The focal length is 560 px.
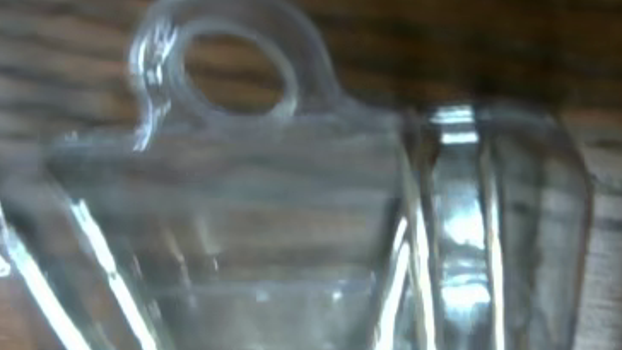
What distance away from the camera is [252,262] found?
0.291ft

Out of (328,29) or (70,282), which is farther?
(70,282)

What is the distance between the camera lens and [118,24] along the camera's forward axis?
7.3cm

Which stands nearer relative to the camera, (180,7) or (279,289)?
(180,7)

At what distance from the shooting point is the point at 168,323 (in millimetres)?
96

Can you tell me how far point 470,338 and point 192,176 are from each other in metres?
0.05

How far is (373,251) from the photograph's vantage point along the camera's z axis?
0.08m

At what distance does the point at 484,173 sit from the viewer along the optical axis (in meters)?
0.08

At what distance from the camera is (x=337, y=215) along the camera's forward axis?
8.2 cm

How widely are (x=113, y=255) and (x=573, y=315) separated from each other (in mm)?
76

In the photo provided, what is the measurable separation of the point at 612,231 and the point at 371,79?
43mm

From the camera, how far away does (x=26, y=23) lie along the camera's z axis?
2.96 inches

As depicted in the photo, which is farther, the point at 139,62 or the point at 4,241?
the point at 4,241

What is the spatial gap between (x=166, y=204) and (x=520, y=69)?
54 mm

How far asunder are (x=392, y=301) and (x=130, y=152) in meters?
0.05

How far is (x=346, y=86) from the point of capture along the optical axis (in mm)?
73

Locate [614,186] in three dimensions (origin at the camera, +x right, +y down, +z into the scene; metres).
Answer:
(0.043, 0.002, 0.075)

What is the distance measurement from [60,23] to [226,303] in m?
0.05

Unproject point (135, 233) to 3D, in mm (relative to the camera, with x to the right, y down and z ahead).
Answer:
(-27, 9, 89)

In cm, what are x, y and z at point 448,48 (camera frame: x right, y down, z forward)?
(1.7, -1.6, 6.8)

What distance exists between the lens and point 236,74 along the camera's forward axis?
74mm
